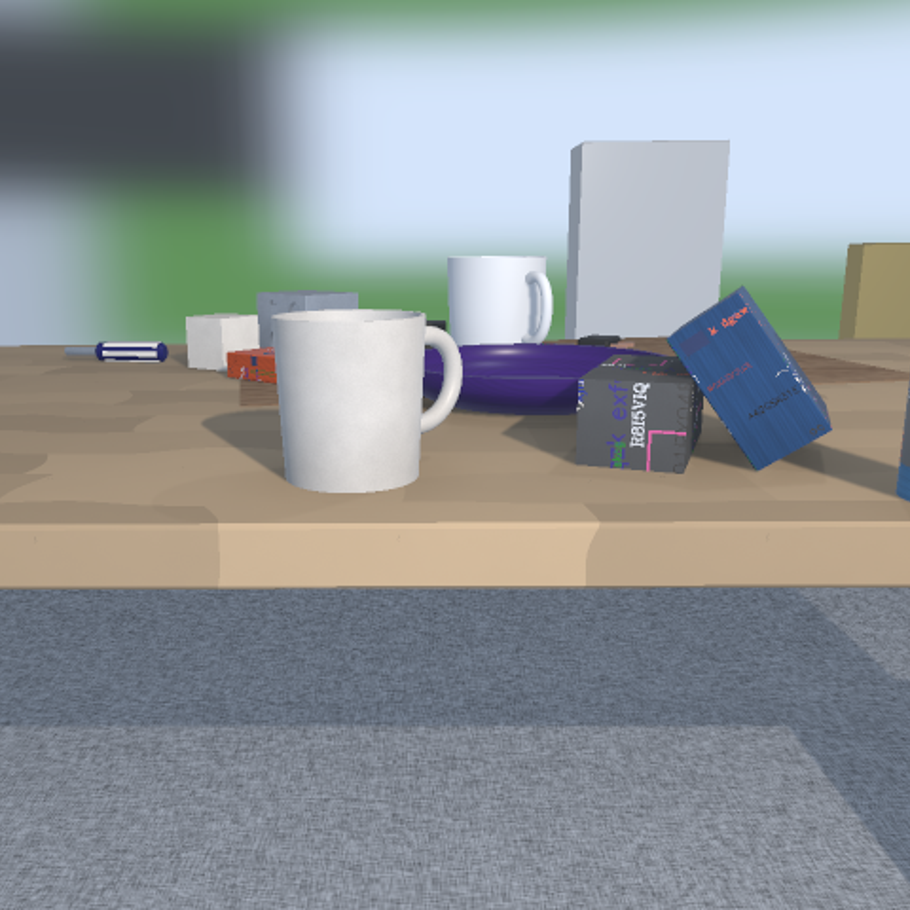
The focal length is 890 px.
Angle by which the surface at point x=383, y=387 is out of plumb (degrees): 3°
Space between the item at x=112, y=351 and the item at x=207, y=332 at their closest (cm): 5.0 cm
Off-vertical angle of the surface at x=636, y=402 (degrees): 0°
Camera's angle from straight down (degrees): 77°
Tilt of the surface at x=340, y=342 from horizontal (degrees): 87°
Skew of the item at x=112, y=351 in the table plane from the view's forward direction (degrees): 83°
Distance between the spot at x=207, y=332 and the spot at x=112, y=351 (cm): 12.6 cm
